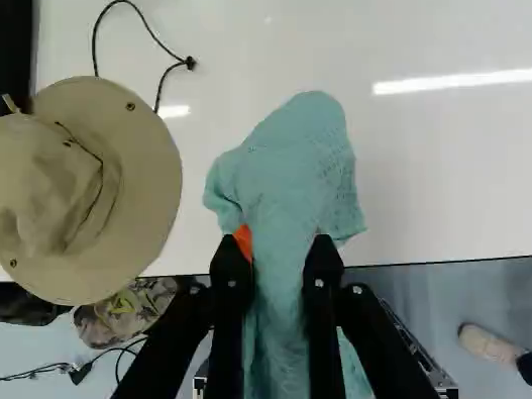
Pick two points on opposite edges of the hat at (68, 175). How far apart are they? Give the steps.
Real size ≈ 24.3 cm
Opposite edges: (21, 113), (141, 270)
Size in the image = √((141 − 21)² + (270 − 113)²) = 198 px
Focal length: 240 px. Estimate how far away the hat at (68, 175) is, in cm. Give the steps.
Distance from the camera = focal length × real size ÷ size in the image = 240 × 24.3 ÷ 198 = 29.5 cm
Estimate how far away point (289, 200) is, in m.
0.114
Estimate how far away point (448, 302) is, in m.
0.960
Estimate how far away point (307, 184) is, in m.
0.119
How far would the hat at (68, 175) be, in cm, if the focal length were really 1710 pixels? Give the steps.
Distance from the camera = focal length × real size ÷ size in the image = 1710 × 24.3 ÷ 198 = 209.9 cm
